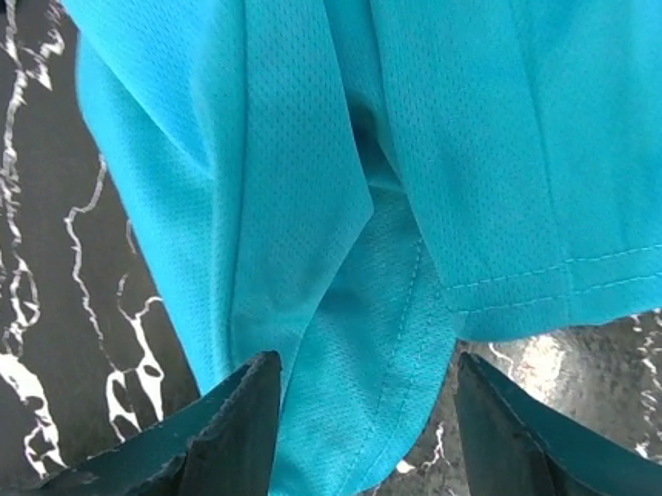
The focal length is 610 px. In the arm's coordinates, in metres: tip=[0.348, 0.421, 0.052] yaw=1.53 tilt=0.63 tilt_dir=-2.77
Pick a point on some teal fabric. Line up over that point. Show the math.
Teal fabric: at (391, 136)
Spot straight below the gripper: (390, 334)
Gap right in the image ≈ 0.005 m
Gap up in the image ≈ 0.055 m
Image right, in the arm's axes = (cos(yaw), sin(yaw)) = (cos(1.53), sin(1.53)) = (0.041, 0.999)
Image up, in the arm's axes = (-sin(yaw), cos(yaw)) = (-0.999, 0.041)
Move = gap right × image right + gap up × image up = 0.005 × (0.041, 0.999) + 0.055 × (-0.999, 0.041) = (-0.055, 0.007) m
Target = tip + move = (0.348, 0.421) + (-0.055, 0.007) = (0.293, 0.428) m
Length of the move = √((-0.055)² + 0.007²) = 0.055 m
Lined up to begin with (within 0.02 m)? 0.055 ≥ 0.02, so no
